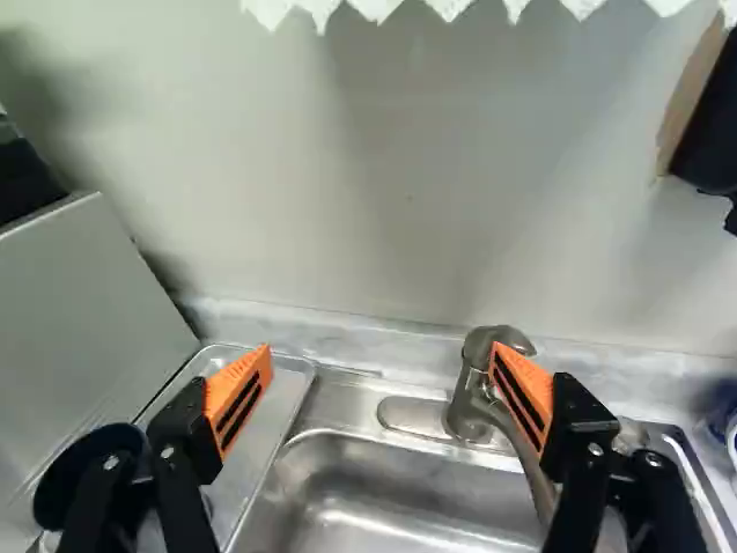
How distant is the faucet @ (471, 386) from the spot at (658, 528)? Answer in cm.
Answer: ~24.8 centimeters
Can you tell how far the faucet @ (471, 386) is from the camera? Answer in cm.
Answer: ~31.3 centimeters
Compute the depth of the tray @ (301, 373) in camera coordinates. Answer in cm.
Answer: ~48.6 centimeters
